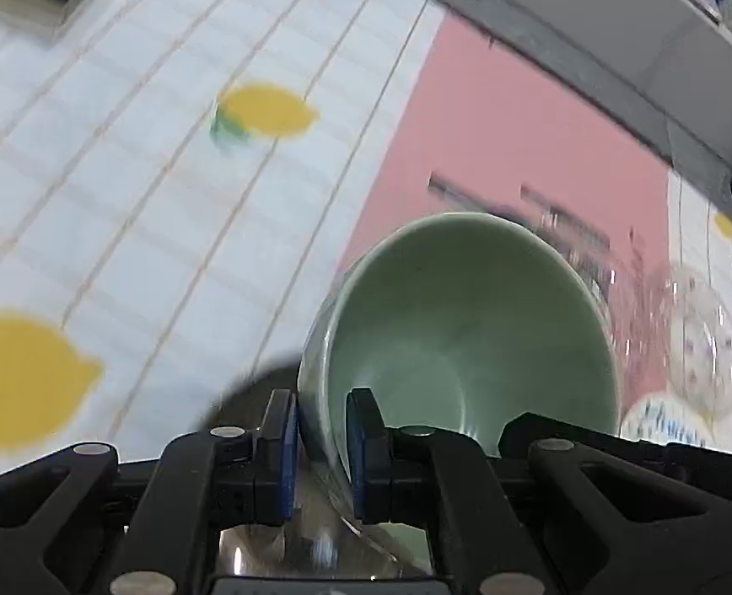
What is the distance between the camera and the spot at (261,369)?
Options: 33.2 centimeters | 143.2 centimeters | 69.0 centimeters | 297.3 centimeters
33.2 centimeters
Can you measure the spot at (672,162) to the spot at (26,204)?
Options: 109.7 centimeters | 156.0 centimeters | 54.3 centimeters | 77.2 centimeters
156.0 centimeters
Can you tell how far the spot at (407,336) is from the camera?
Options: 31.8 centimeters | 19.3 centimeters
19.3 centimeters
Hey, which is nearer the camera, the spot at (169,396) or the spot at (473,356)?
Options: the spot at (473,356) | the spot at (169,396)
the spot at (473,356)
How far back from the lens is the spot at (672,162)?
Options: 254.3 centimeters | 147.8 centimeters
147.8 centimeters
Of the spot at (26,204) and the spot at (721,255), which sits deeper in the scene?
Options: the spot at (721,255) | the spot at (26,204)
the spot at (721,255)
The spot at (407,336) to the spot at (721,255), how far?
Options: 37.3 centimeters | 56.3 centimeters
56.3 centimeters
